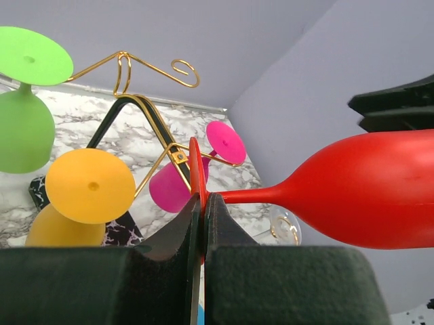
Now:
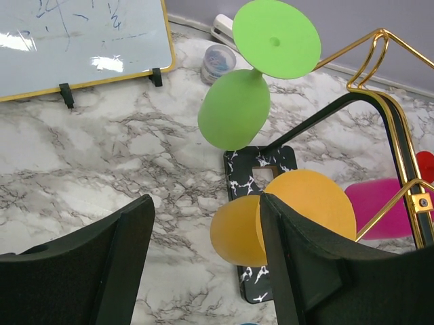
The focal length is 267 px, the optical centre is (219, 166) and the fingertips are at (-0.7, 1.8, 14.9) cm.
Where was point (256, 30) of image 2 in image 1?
[7, 50]
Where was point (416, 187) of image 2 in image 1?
[174, 149]
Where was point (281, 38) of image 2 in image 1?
[35, 57]
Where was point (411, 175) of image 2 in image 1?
[168, 140]
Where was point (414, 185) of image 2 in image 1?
[172, 147]
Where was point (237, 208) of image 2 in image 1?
[45, 215]
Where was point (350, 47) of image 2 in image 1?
[99, 64]
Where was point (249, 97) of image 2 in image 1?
[25, 112]
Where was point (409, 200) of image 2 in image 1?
[171, 158]
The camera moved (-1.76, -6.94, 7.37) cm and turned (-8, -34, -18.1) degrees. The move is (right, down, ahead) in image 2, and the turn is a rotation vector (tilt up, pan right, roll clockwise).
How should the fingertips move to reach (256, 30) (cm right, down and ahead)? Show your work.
In image 1: (7, 50)
Lens distortion: small
With the camera's turn undone = (7, 50) rotated by (8, 34, 18.1) degrees = (232, 0)
Shift in y = 0 - 30 = -30 px
Pixels from centre = 0 - 166 = -166 px
Depth = (focal length · move down - pixels from centre · move ahead) / shift = (267 · (-6.94) - (-166) · 7.37) / (-30) = (-1852.98 - (-1223.42)) / (-30) = -629.56 / (-30) = 21.0 cm
Right of the camera = (x - centre x) · depth / focal length = (256 - 219) · 21.0 / 267 = 2.9 cm
Down from the camera = (y - centre y) · depth / focal length = (30 - 166) · 21.0 / 267 = -10.7 cm
From the fingertips = (right, down, depth) - fingertips = (2.9, -10.7, 21.0) - (-0.7, 1.8, 14.9) = (3.6, -12.5, 6.1) cm
Between the fingers? no
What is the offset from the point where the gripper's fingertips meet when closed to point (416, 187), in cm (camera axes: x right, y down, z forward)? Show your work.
In image 1: (174, 149)
Lens distortion: small
With the camera's turn undone = (174, 149) rotated by (8, 34, 18.1) degrees = (354, 120)
Shift in y = 120 - 187 = -67 px
Pixels from centre = 120 - 166 = -46 px
Depth = (focal length · move down - pixels from centre · move ahead) / shift = (267 · (-6.94) - (-46) · 7.37) / (-67) = (-1852.98 - (-339.02)) / (-67) = -1513.96 / (-67) = 22.6 cm
Right of the camera ≈ 17.0 cm
Down from the camera ≈ 1.9 cm
From the fingertips = (right, down, depth) - fingertips = (17.0, 1.9, 22.6) - (-0.7, 1.8, 14.9) = (17.7, 0.1, 7.7) cm
Between the fingers? no
